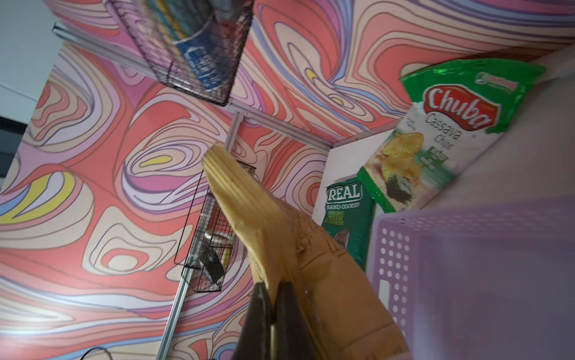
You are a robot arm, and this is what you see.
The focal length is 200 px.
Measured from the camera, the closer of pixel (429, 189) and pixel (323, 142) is pixel (429, 189).
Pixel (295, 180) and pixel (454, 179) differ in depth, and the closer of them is pixel (454, 179).
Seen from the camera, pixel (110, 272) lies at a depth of 644 millimeters.
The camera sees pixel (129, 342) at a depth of 650 millimeters.
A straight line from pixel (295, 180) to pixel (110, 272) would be 687 millimeters long.
